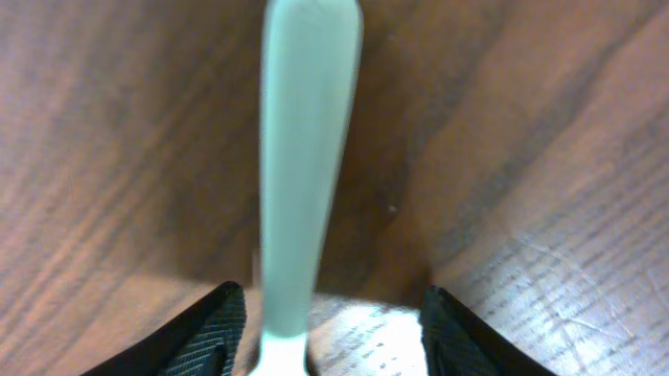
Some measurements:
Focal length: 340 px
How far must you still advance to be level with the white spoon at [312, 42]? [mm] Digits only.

19

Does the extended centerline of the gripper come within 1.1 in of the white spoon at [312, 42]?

No

